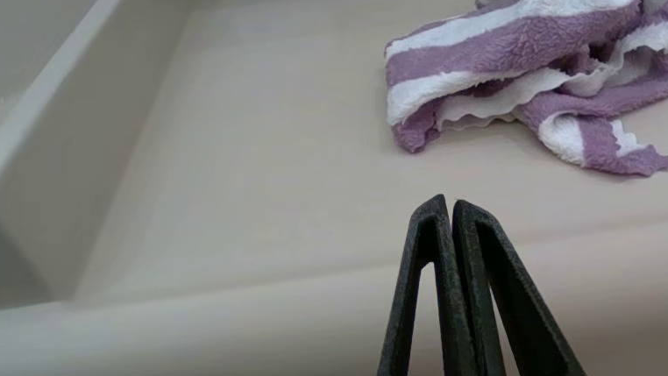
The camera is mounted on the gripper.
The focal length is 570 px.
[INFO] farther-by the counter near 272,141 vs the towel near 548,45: 1.7 inches
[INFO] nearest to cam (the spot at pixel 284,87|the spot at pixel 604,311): the spot at pixel 604,311
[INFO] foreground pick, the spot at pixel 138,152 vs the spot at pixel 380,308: the spot at pixel 380,308
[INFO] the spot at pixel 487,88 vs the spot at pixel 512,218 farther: the spot at pixel 487,88
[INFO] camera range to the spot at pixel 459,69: 10.2 inches
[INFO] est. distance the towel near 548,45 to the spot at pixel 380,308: 5.8 inches
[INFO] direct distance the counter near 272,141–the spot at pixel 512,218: 5.2 inches
